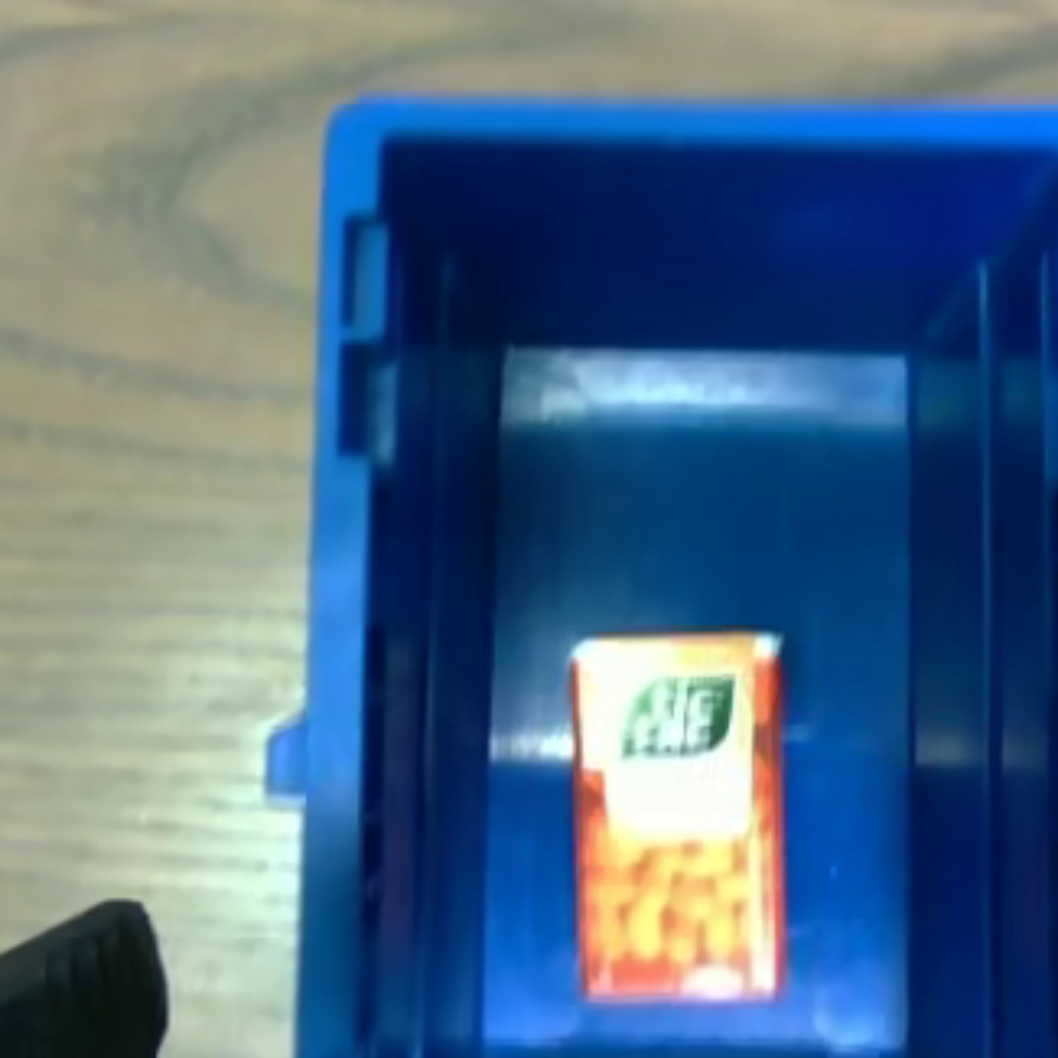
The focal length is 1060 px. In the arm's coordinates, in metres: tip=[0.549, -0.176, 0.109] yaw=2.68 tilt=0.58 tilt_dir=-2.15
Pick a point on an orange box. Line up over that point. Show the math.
Orange box: pixel (675, 695)
Going straight down, the gripper lands at: (643, 872)
Error right in the image: about 0.005 m
Error up in the image: about 0.027 m
Image right, in the arm's axes = (cos(yaw), sin(yaw)) = (cos(2.68), sin(2.68)) = (-0.895, 0.445)
Image up, in the arm's axes = (-sin(yaw), cos(yaw)) = (-0.445, -0.895)
Move = error right * image right + error up * image up = 0.005 * (-0.895, 0.445) + 0.027 * (-0.445, -0.895) = (-0.016, -0.022) m
Goal = tip + move = (0.549, -0.176) + (-0.016, -0.022) = (0.533, -0.198) m
Distance to move = sqrt((-0.016)^2 + (-0.022)^2) = 0.027 m
Already lined up (within 0.02 m)? 0.027 >= 0.02, so no
